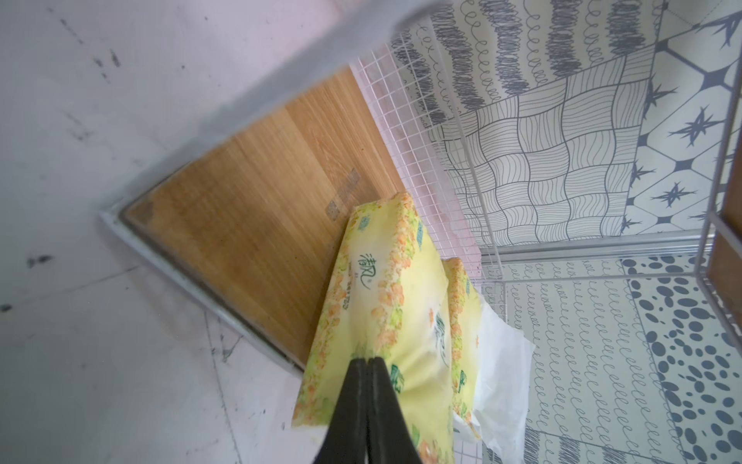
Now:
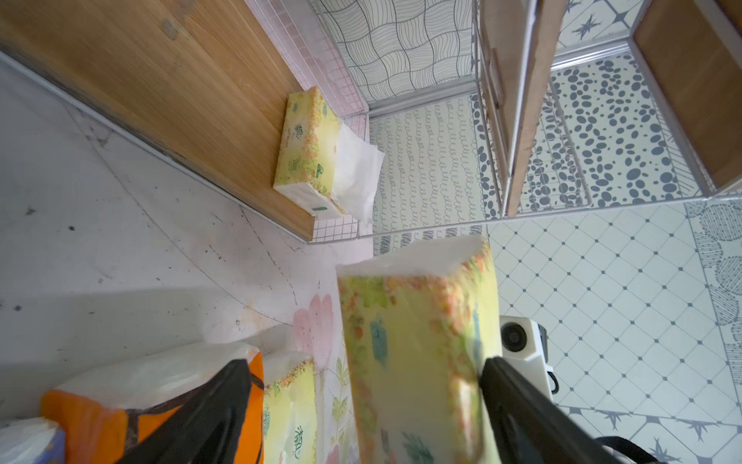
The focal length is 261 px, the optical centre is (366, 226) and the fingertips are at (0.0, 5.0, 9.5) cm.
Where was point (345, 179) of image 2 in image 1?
[484, 383]
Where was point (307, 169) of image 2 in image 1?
[449, 381]
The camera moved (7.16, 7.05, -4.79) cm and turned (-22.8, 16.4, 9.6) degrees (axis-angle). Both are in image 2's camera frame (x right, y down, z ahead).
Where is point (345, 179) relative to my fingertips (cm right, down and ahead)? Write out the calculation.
In image 1: (484, 383)
Lens distortion: small, but non-square pixels can throw off triangulation
Depth ≈ 33.8 cm
Right of the camera ≈ -2.7 cm
Down from the camera ≈ -5.7 cm
Offset = (right, down, depth) − fingertips = (-2.7, -5.7, 33.8) − (0.0, 5.0, 9.5) = (-2.7, -10.7, 24.3) cm
If I closed now, would that point be between the fingertips? no
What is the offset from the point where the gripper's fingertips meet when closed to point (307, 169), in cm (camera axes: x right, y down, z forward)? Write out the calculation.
In image 1: (449, 381)
Lens distortion: small, but non-square pixels can throw off triangulation
Depth ≈ 27.1 cm
Right of the camera ≈ -6.2 cm
Down from the camera ≈ -5.5 cm
Offset = (right, down, depth) − fingertips = (-6.2, -5.5, 27.1) − (0.0, 5.0, 9.5) = (-6.2, -10.5, 17.6) cm
If I closed now, would that point be between the fingertips? no
